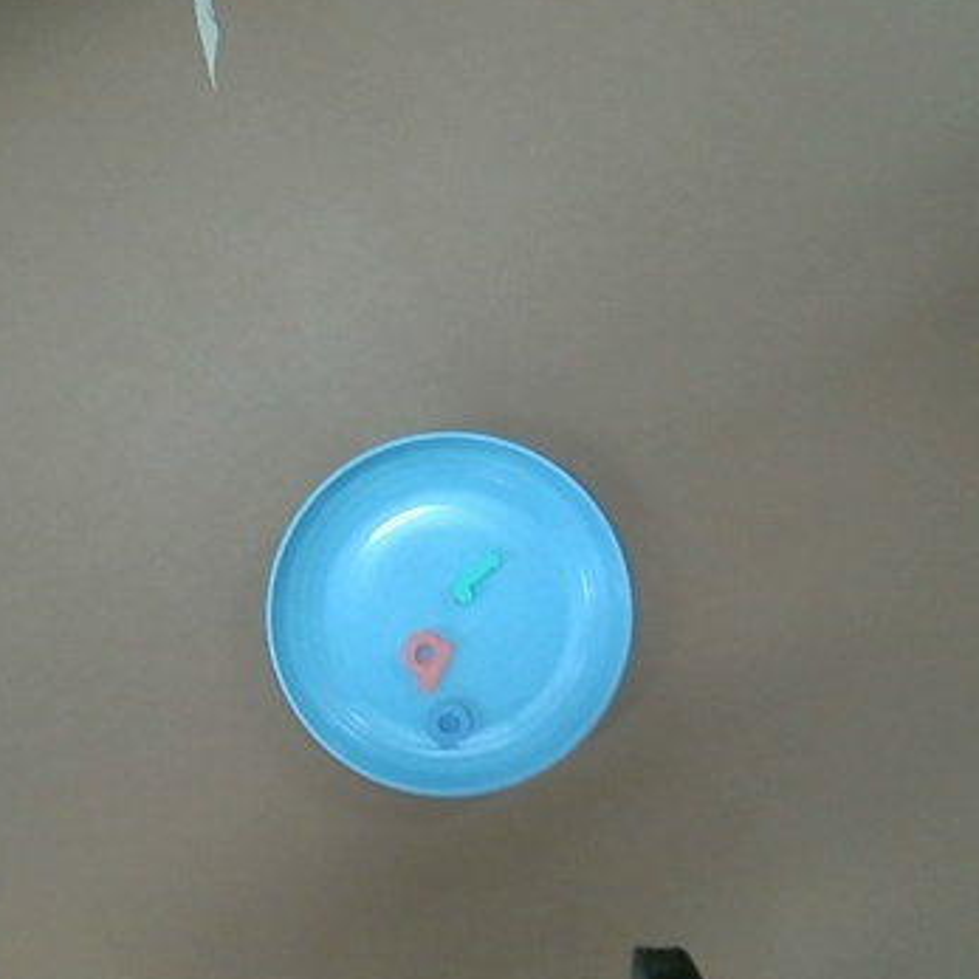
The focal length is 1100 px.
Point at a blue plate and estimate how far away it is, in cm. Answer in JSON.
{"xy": [450, 616], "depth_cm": 60.7}
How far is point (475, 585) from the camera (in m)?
0.61
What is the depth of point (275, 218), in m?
0.60
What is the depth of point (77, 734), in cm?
61.7
